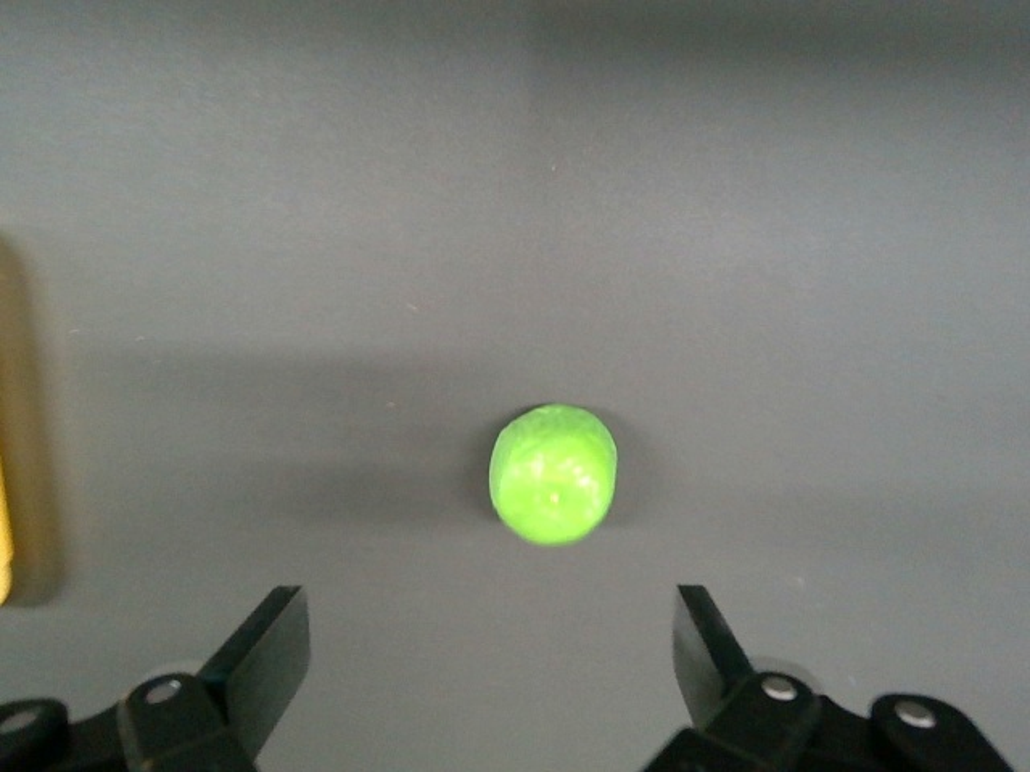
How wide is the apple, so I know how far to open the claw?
Probably around 0.069 m.

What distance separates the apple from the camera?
About 0.321 m from the camera.

